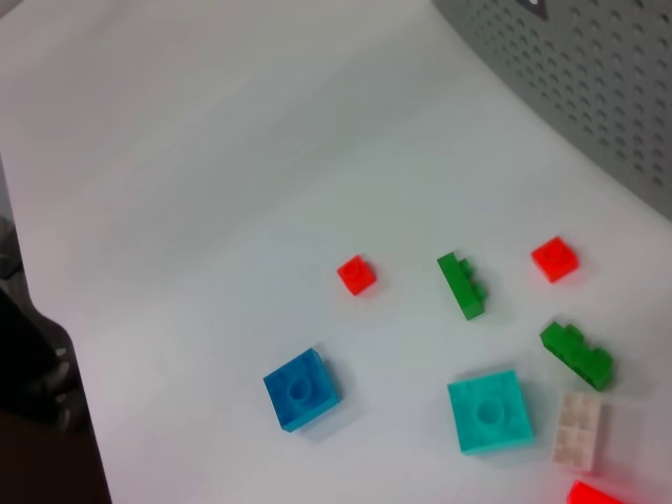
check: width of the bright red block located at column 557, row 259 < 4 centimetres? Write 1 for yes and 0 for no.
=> 1
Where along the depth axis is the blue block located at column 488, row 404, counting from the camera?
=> 29 centimetres.
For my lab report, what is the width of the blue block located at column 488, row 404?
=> 3 centimetres.
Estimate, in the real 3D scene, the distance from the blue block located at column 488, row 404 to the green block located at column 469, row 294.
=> 5 centimetres.
